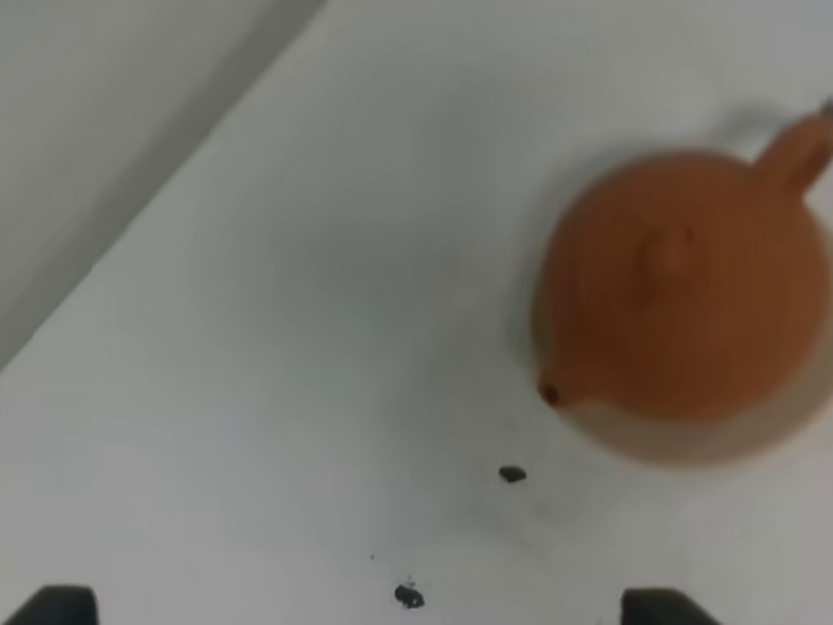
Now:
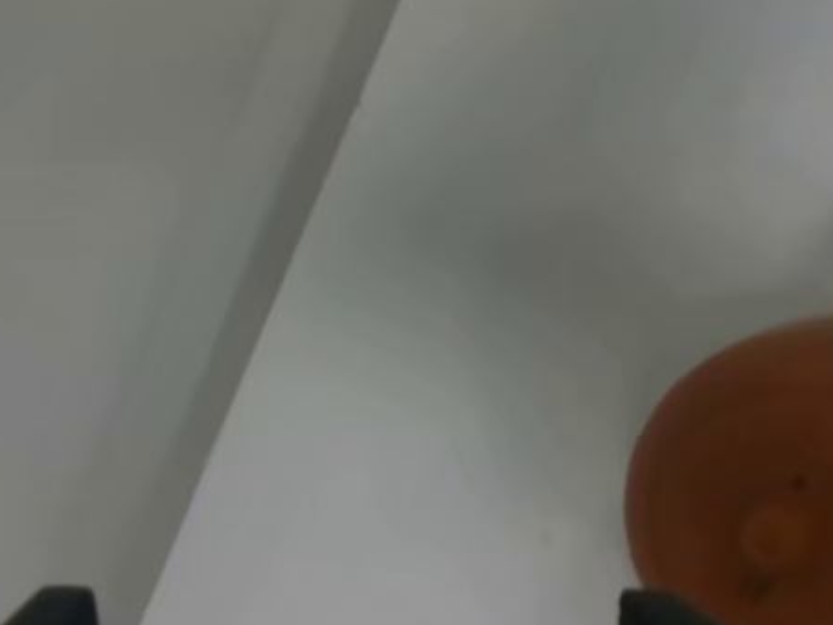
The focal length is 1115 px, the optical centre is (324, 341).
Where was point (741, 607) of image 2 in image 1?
[618, 313]
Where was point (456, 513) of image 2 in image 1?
[368, 275]
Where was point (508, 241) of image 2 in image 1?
[474, 74]
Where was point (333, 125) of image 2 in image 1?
out of view
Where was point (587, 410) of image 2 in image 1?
[501, 215]
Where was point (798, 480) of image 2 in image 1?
[685, 232]
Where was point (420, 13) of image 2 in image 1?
out of view
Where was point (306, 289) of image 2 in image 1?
[285, 73]
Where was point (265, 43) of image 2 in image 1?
out of view
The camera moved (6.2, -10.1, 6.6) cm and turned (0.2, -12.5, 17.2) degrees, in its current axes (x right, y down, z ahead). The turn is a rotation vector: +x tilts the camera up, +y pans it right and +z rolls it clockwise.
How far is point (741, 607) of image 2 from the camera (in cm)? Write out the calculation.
Same point in image 1: (618, 313)
Lens distortion: small
With the camera's turn undone = (618, 313) rotated by (-0.2, 12.5, -17.2) degrees = (871, 183)
Shift in y = 183 - 607 = -424 px
Pixels from centre = 183 - 341 = -158 px
Depth = (focal length * move down - pixels from centre * move ahead) / shift = (1115 * (-10.1) - (-158) * 6.6) / (-424) = (-11261.5 - (-1042.8)) / (-424) = -10218.7 / (-424) = 24.1 cm
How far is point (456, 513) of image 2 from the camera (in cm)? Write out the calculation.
Same point in image 1: (368, 275)
Lens distortion: small
With the camera's turn undone = (368, 275) rotated by (-0.2, 12.5, -17.2) degrees = (592, 229)
Shift in y = 229 - 513 = -284 px
Pixels from centre = 229 - 341 = -112 px
Depth = (focal length * move down - pixels from centre * move ahead) / shift = (1115 * (-10.1) - (-112) * 6.6) / (-284) = (-11261.5 - (-739.2)) / (-284) = -10522.3 / (-284) = 37.1 cm
